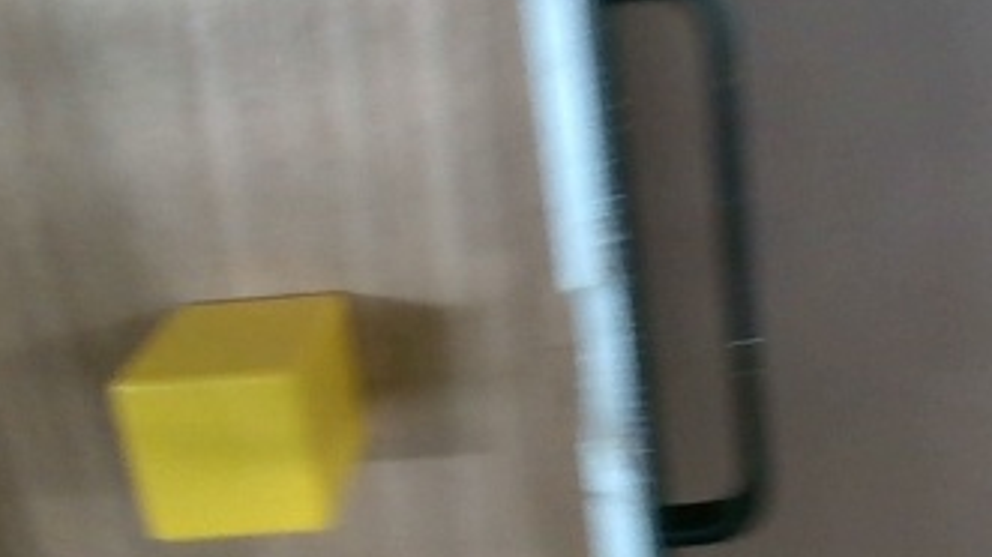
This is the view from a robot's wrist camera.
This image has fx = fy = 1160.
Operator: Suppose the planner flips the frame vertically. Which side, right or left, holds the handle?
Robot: Right
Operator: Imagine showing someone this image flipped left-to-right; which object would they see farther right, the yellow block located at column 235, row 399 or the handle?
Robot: The yellow block
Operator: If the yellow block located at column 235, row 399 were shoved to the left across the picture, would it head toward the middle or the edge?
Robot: The edge
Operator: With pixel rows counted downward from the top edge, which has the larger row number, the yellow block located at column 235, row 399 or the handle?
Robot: The handle
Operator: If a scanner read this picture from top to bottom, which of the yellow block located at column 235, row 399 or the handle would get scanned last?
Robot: The handle
